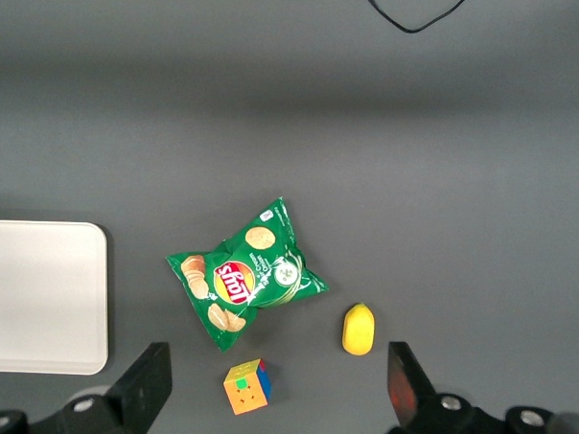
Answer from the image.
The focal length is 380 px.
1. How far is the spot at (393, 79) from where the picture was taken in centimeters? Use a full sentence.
The camera depth at the spot at (393, 79) is 58 cm.
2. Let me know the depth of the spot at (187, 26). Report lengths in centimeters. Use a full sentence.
The spot at (187, 26) appears at a camera distance of 58 cm.
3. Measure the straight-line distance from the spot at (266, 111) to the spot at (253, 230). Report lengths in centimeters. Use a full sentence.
The spot at (266, 111) and the spot at (253, 230) are 18 cm apart.
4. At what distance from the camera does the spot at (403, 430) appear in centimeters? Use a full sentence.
The camera sees the spot at (403, 430) at a depth of 9 cm.
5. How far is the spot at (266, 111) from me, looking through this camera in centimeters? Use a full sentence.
The camera sees the spot at (266, 111) at a depth of 59 cm.
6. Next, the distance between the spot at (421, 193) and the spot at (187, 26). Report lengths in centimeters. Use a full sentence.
As the crow flies, the spot at (421, 193) to the spot at (187, 26) is 44 cm.
